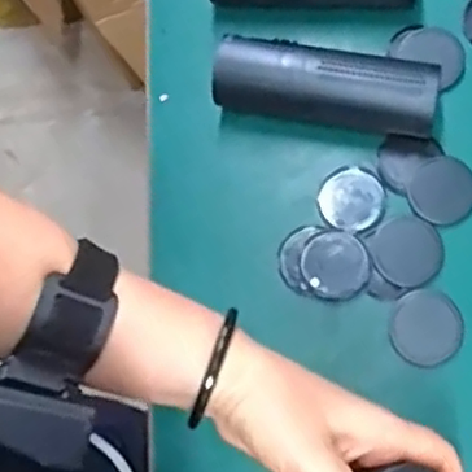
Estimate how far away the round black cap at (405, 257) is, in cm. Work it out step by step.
Opposite edges: (368, 252), (444, 252)
Physical span ≈ 5.5 cm
Span in pixels = 444 − 368 = 76 px
Focal length ≈ 790 px
Depth = focal length × physical span / span in pixels = 790 × 5.5 / 76 = 57.2 cm
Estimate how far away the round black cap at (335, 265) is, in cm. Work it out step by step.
Opposite edges: (335, 230), (335, 302)
Physical span ≈ 5.2 cm
Span in pixels = 302 − 230 = 72 px
Depth = focal length × physical span / span in pixels = 790 × 5.2 / 72 = 57.1 cm
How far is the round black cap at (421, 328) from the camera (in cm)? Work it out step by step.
Opposite edges: (427, 288), (427, 369)
Physical span ≈ 5.7 cm
Span in pixels = 369 − 288 = 81 px
Depth = focal length × physical span / span in pixels = 790 × 5.7 / 81 = 55.6 cm
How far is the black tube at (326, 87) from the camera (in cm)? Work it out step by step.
Opposite edges: (212, 70), (438, 105)
Physical span ≈ 16.9 cm
Span in pixels = √((438 − 212)² + (105 − 70)²) = 229 px
Depth = focal length × physical span / span in pixels = 790 × 16.9 / 229 = 58.3 cm
